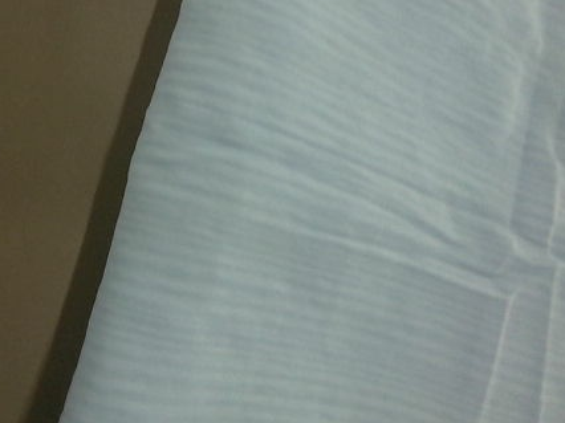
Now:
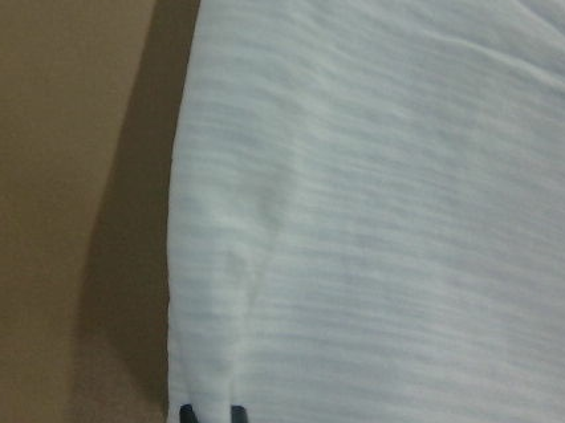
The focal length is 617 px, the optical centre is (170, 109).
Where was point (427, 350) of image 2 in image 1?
out of view
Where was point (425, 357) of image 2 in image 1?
out of view
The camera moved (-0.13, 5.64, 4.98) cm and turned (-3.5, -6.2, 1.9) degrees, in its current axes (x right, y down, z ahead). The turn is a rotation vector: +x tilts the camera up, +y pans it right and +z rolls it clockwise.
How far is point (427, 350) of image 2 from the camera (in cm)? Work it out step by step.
Match in image 1: out of view, so can't triangulate
Estimated depth ≈ 17.5 cm
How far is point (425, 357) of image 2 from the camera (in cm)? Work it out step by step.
Match in image 1: out of view, so can't triangulate
Estimated depth ≈ 17.4 cm
